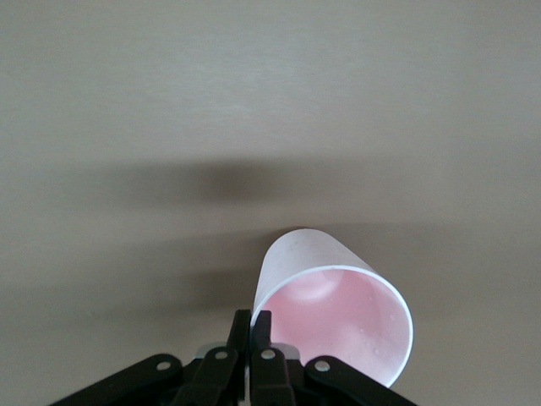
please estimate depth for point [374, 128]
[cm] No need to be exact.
Around 22 cm.
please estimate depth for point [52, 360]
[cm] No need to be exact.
Around 24 cm.
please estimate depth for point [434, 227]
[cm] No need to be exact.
Around 24 cm.
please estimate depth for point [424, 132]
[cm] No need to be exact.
Around 22 cm.
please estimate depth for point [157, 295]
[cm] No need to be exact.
Around 23 cm.
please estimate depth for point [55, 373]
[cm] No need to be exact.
Around 24 cm.
